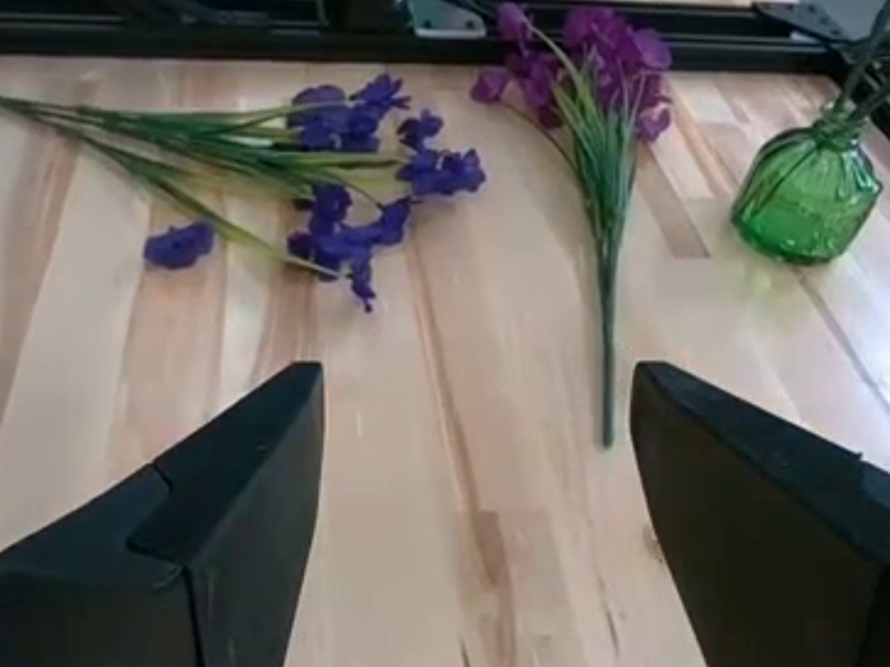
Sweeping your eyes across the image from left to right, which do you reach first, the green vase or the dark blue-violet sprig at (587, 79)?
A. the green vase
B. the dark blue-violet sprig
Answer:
B. the dark blue-violet sprig
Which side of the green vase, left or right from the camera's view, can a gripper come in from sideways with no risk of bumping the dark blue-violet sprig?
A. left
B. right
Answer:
B. right
